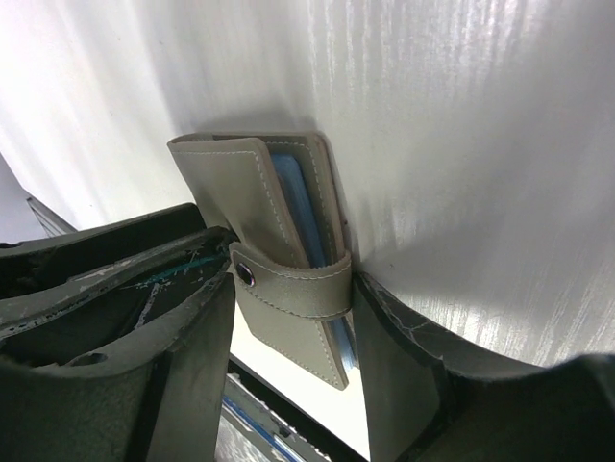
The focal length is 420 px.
Which is closest to the camera between the spot at (149, 105) and the spot at (142, 398)? Answer: spot at (142, 398)
Find the dark snap. Give the pixel, then the depth in inches. Answer: (245, 274), 6.0in
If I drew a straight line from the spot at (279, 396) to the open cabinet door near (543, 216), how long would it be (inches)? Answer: Not visible.
